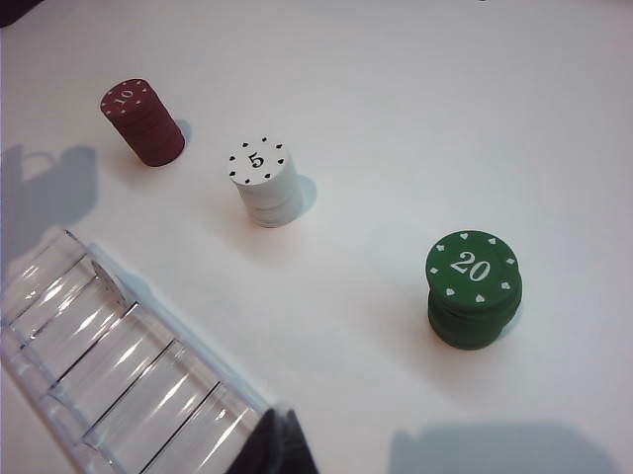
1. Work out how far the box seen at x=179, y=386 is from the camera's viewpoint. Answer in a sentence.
From the viewpoint of this photo, the box seen at x=179, y=386 is 255 millimetres away.
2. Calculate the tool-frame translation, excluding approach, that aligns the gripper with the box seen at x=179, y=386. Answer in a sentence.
To center the box seen at x=179, y=386 on the tool axis, the gripper moves 74 millimetres left and 125 millimetres down.
